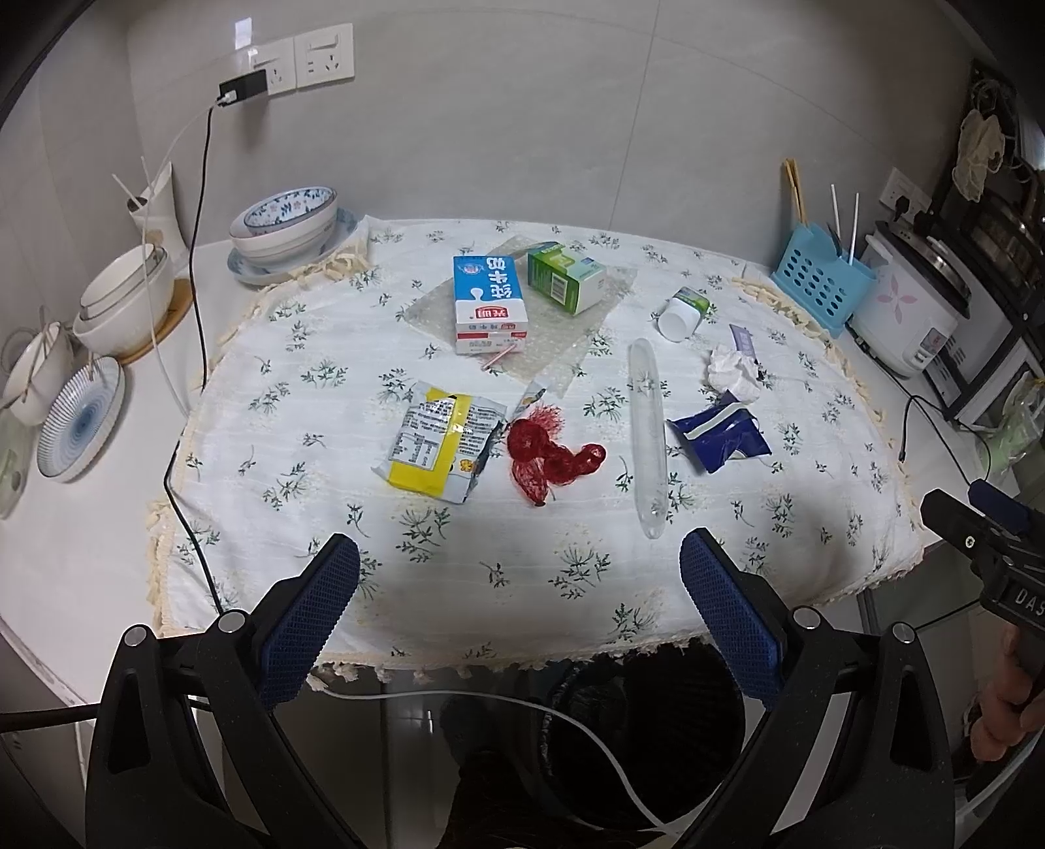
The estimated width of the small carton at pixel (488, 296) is 63 millimetres.
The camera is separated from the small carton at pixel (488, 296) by 365 millimetres.
